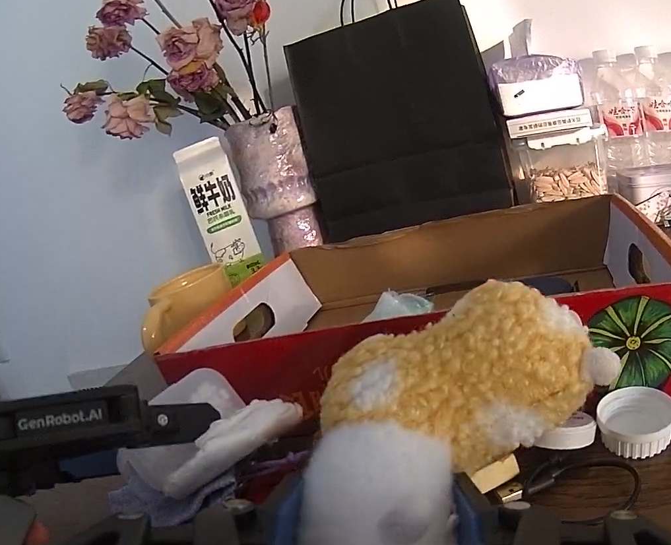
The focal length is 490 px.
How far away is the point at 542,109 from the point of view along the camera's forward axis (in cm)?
51.1

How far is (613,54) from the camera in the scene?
1.777 ft

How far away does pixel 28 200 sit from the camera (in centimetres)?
107.8

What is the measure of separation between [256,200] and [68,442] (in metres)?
0.566

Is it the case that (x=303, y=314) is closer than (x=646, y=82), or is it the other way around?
(x=303, y=314)

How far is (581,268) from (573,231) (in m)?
0.036

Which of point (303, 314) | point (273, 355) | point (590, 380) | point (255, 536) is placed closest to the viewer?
point (255, 536)

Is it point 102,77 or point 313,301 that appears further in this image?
point 102,77

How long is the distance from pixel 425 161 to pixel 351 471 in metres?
0.538

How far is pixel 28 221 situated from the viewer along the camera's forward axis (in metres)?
1.103

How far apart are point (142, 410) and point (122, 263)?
0.921 metres

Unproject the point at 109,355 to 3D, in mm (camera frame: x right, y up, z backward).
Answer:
(-579, -187, -1147)

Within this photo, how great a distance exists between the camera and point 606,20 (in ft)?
1.799

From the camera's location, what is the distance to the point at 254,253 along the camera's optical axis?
70.2 centimetres

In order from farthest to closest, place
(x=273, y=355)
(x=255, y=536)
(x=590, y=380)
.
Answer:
(x=273, y=355) → (x=590, y=380) → (x=255, y=536)

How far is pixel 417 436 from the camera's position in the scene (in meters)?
0.126

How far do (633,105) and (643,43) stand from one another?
11.1cm

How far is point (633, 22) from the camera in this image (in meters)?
0.533

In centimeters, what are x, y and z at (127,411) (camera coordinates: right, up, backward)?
(-8.1, -5.0, -17.1)

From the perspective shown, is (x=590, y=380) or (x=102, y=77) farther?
(x=102, y=77)

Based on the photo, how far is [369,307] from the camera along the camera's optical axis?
48.5cm

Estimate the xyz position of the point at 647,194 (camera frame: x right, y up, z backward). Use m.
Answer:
(0.358, 0.108, -0.489)

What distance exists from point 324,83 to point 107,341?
0.851 meters
